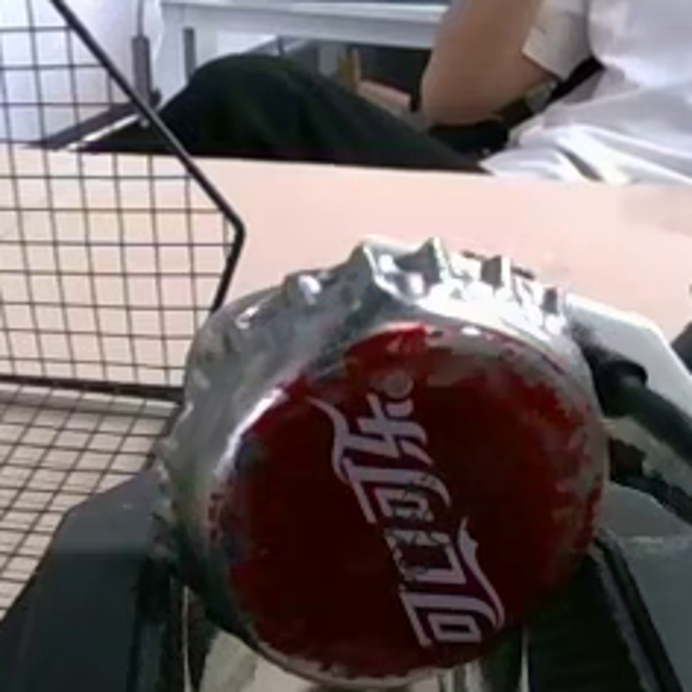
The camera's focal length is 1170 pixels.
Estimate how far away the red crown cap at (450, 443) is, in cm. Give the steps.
Physical size ≈ 2.7 cm
Opposite edges: (181, 524), (596, 400)
Size in the image = √((596 - 181)² + (524 - 400)²) = 433 px
Distance = focal length · physical size / size in the image = 1170 · 2.7 / 433 = 7.3 cm
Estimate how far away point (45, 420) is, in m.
0.425
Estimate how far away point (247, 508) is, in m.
0.072
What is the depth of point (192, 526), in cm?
7.5
